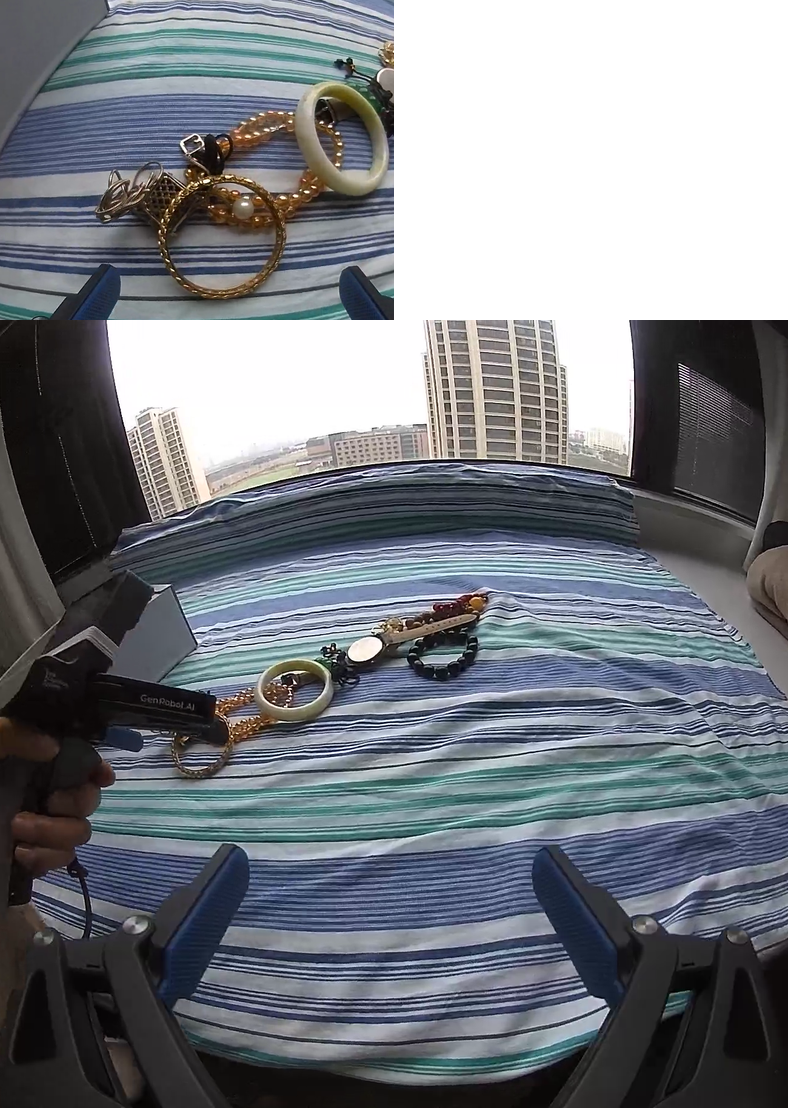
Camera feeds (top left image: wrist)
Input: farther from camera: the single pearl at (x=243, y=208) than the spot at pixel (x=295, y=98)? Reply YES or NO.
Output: NO
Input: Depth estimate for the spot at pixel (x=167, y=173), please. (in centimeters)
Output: approximately 14.9 centimeters
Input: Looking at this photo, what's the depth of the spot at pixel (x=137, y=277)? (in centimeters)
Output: approximately 13.1 centimeters
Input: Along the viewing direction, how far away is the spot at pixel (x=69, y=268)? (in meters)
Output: approximately 0.131 meters
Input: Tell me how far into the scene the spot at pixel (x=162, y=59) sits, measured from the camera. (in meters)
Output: approximately 0.180 meters
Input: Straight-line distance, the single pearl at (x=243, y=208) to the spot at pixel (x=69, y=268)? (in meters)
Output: approximately 0.108 meters
